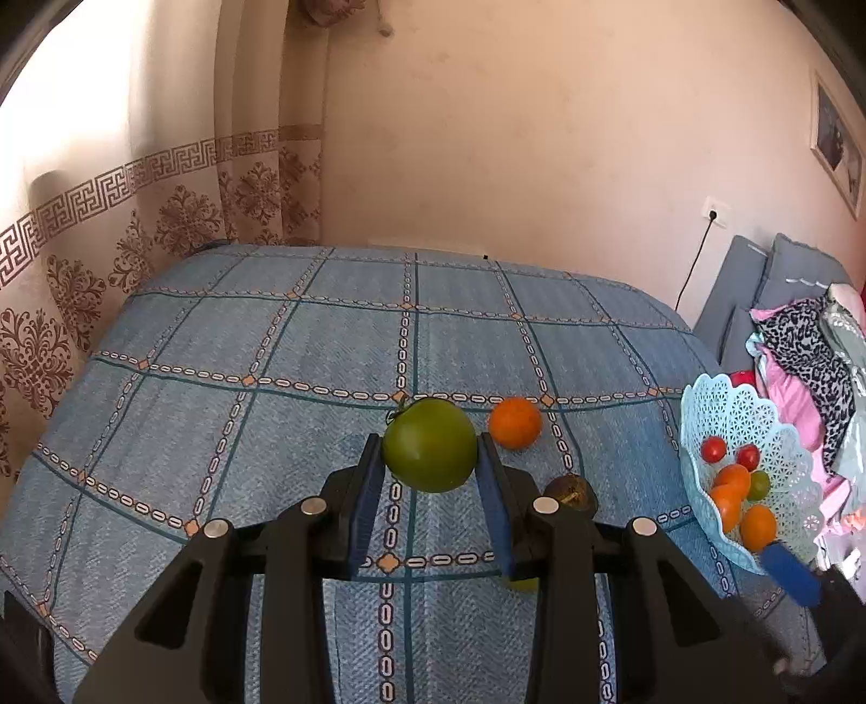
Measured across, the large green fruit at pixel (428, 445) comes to 3 cm.
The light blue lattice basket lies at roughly 24 cm from the camera.
